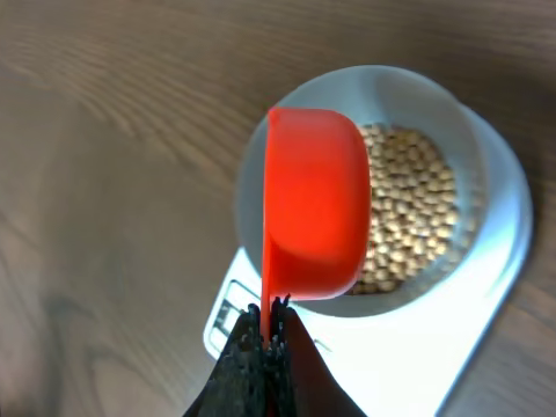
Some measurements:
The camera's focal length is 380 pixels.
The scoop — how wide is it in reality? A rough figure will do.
0.03 metres
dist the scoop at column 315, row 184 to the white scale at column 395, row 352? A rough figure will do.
0.15 metres
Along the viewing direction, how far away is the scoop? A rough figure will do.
0.10 metres
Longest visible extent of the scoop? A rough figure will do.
0.05 metres
